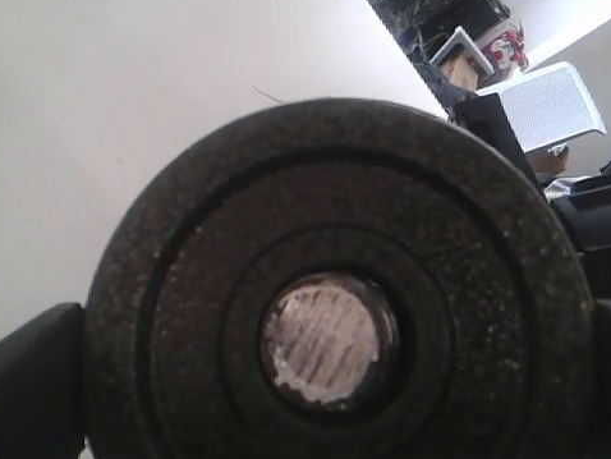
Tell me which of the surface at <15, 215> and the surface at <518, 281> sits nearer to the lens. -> It looks like the surface at <518, 281> is nearer.
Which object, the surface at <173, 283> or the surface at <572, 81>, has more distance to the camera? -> The surface at <572, 81>, by depth.
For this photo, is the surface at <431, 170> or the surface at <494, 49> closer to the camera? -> Should be the surface at <431, 170>.
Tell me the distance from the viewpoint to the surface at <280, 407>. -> The camera is 109 mm from the surface at <280, 407>.
